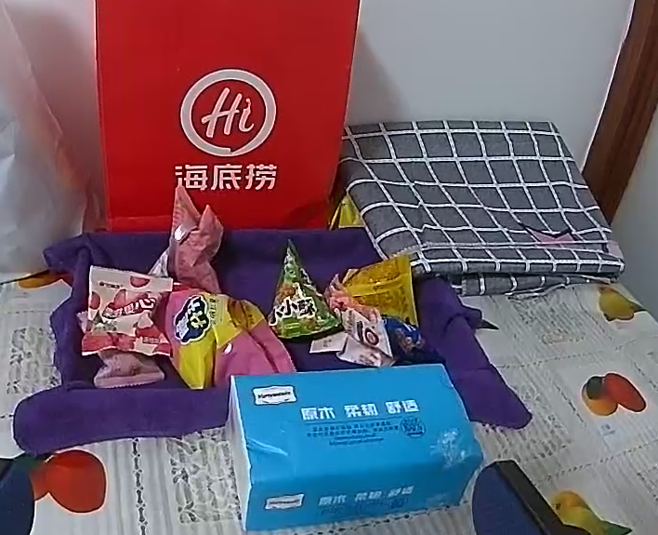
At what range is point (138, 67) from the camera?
436 millimetres

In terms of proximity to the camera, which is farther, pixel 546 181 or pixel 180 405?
pixel 546 181

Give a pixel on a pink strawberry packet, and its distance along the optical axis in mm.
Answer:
(122, 324), 394 mm

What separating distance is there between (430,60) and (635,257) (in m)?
0.438

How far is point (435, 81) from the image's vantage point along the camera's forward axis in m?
0.664

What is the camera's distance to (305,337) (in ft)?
1.572

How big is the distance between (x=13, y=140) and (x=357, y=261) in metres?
0.343

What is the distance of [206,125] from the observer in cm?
48.7

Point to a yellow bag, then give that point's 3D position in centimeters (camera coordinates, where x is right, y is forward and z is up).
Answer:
(212, 337), at (-8.2, 39.8, -4.9)

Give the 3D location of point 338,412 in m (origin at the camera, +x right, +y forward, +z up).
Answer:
(0.007, 0.350, -0.090)

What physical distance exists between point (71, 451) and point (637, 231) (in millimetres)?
798

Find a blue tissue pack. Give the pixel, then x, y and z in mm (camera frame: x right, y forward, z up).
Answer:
[350, 448], at (15, 330, -107)

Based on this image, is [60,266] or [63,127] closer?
[60,266]

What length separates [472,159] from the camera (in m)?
0.680

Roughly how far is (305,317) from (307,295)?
1.8cm

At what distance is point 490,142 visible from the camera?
697 mm

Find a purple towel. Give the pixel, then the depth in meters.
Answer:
(114, 405), 0.359 meters

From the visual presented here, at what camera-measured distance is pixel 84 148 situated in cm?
56.8

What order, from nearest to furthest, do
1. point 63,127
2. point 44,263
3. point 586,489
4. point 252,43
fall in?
point 586,489 → point 252,43 → point 44,263 → point 63,127

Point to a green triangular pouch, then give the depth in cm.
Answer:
[300,301], 46.1 cm

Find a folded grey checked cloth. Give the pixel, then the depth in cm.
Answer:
(486, 206), 64.0 cm

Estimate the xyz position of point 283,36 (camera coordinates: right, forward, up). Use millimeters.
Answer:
(-34, 461, 197)

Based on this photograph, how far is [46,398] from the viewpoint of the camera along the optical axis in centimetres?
34.4
